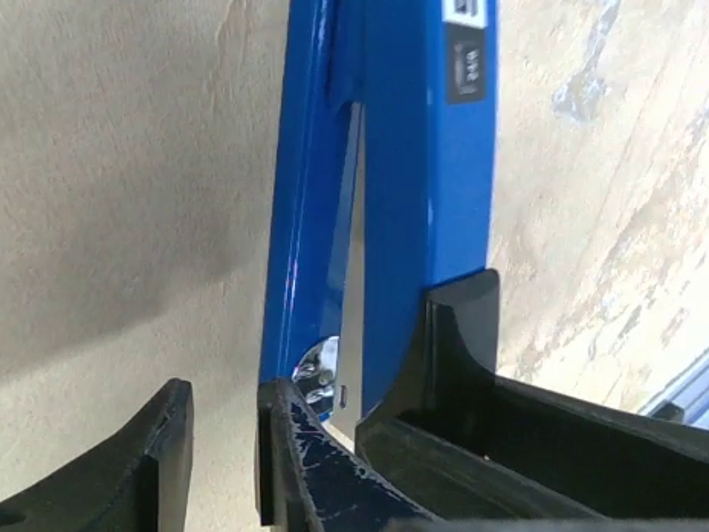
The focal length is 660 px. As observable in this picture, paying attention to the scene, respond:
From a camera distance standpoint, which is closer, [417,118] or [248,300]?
[417,118]

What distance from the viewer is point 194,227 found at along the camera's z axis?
16.0 cm

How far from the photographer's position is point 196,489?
0.646 ft

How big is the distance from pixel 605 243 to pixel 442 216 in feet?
0.650

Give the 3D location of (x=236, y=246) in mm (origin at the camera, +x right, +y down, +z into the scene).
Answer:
(-32, -5, 171)

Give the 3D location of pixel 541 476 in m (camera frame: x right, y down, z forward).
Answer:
(0.045, 0.051, 0.164)

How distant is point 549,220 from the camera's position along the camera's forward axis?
276mm

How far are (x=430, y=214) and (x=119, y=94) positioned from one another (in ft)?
0.232

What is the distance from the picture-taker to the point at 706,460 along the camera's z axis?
144 mm

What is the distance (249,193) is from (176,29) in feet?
0.148

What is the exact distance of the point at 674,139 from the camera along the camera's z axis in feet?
1.060

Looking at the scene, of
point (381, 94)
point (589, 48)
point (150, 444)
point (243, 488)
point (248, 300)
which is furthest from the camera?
point (589, 48)

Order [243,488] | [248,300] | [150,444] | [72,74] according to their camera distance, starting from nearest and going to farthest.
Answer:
[150,444] → [72,74] → [248,300] → [243,488]

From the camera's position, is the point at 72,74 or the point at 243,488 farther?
the point at 243,488

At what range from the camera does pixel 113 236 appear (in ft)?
0.475

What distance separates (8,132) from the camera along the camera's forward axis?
0.396 ft

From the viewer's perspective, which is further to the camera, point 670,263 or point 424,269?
point 670,263

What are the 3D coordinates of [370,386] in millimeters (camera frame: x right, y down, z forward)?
(3, 30, 164)

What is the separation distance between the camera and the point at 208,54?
145 millimetres

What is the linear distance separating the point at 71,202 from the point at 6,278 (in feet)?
0.070

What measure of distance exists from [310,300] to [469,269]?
4.7cm

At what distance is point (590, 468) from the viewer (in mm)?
158

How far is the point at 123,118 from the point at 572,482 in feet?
0.434
